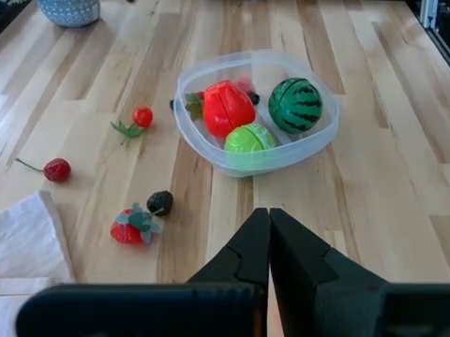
If a laser pointer held at the blackberry at (159,201) put its dot on the striped melon at (294,99), in which direction across the image was it shining, right or left? Answer in JSON.
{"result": "right"}
Scanning the photo from top to bottom, do you reach the blackberry at (159,201) after the striped melon at (294,99)? Answer in JSON.
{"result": "yes"}
Plotting raw top-origin pixel (x, y) centers on a standard y-up chart, which point sits nearer the chart's top, the striped melon at (294,99) or the blackberry at (159,201)? Answer in JSON.
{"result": "the blackberry"}
Would cropping away the left half of this picture keep the striped melon at (294,99) in view? Answer in JSON.
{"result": "yes"}
